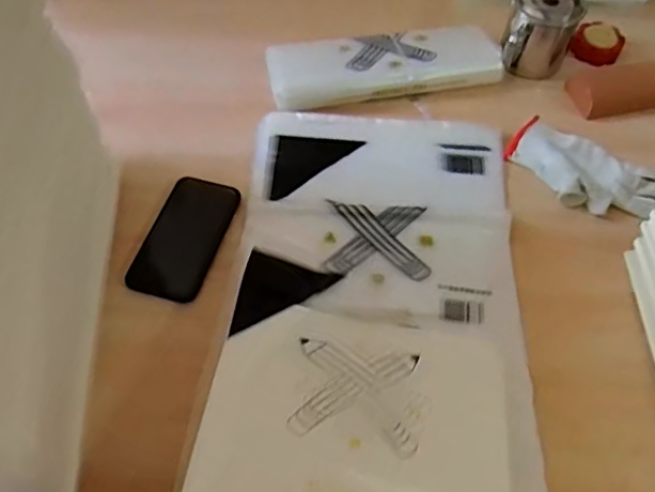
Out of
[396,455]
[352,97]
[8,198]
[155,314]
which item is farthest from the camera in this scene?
[352,97]

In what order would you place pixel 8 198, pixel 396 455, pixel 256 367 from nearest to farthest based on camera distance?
pixel 8 198 → pixel 396 455 → pixel 256 367

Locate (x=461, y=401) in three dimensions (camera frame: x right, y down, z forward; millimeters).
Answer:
(116, 135, 534)

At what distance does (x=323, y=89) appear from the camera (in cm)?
75.4

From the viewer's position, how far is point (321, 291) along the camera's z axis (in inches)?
24.32

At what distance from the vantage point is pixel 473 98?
2.585ft

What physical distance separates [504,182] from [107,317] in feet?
1.501

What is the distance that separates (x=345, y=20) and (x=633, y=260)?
539 millimetres

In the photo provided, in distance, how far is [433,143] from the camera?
0.733m

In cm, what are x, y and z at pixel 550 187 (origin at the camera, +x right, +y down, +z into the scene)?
(25.4, -6.6, 70.0)

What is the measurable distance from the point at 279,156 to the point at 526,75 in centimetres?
35.2

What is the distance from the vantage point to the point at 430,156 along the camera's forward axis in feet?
2.376

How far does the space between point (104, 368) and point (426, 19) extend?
66.8 centimetres

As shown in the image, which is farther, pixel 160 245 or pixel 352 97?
pixel 352 97

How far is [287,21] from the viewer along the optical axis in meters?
0.927

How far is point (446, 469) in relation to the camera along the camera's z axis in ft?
1.618

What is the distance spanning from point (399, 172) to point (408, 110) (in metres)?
0.102

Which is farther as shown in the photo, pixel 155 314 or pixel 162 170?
pixel 162 170

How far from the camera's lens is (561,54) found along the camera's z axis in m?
0.793

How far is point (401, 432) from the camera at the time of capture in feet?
1.646

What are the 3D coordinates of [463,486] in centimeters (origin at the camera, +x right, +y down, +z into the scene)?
(10.8, 19.0, 48.9)

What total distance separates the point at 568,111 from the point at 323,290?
1.342 feet

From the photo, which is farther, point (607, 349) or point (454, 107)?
point (454, 107)
